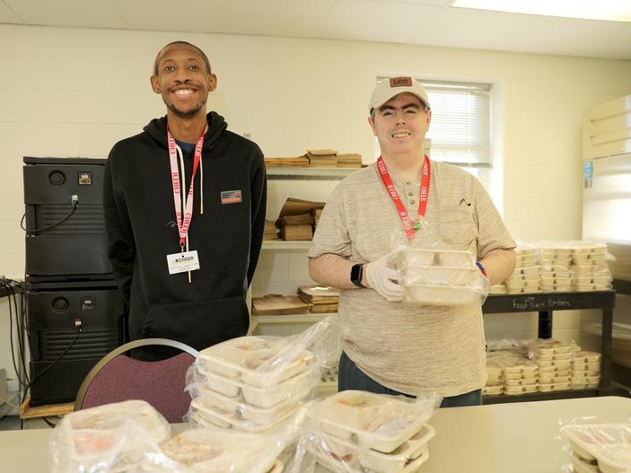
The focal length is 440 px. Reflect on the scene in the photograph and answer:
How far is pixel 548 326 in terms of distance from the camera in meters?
3.54

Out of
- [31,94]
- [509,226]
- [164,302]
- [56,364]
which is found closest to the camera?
[164,302]

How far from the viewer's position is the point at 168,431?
2.93 ft

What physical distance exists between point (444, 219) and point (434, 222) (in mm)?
34

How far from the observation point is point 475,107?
151 inches

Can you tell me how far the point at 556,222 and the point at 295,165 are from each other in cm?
245

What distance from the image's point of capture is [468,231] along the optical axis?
59.9 inches

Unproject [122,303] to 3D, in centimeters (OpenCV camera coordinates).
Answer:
(-119, 41, 271)

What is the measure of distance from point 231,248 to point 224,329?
328 millimetres

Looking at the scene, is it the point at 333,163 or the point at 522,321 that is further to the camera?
the point at 522,321

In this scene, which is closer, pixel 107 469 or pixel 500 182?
pixel 107 469

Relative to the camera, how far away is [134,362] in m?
1.45

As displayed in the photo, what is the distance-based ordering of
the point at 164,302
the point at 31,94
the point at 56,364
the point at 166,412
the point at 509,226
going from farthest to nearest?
the point at 509,226
the point at 31,94
the point at 56,364
the point at 164,302
the point at 166,412

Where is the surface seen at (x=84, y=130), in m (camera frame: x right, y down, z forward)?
(-1.67, -0.77, 3.18)

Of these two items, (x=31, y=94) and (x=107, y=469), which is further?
(x=31, y=94)

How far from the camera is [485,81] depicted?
12.3ft

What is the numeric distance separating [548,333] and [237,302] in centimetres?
285

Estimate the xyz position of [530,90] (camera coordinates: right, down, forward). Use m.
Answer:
(1.82, -1.24, 3.77)

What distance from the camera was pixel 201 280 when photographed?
176 centimetres

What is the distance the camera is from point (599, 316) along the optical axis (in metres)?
3.68

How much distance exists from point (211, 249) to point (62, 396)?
1698mm

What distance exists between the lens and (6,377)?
3.15m

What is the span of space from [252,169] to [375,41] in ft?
6.81
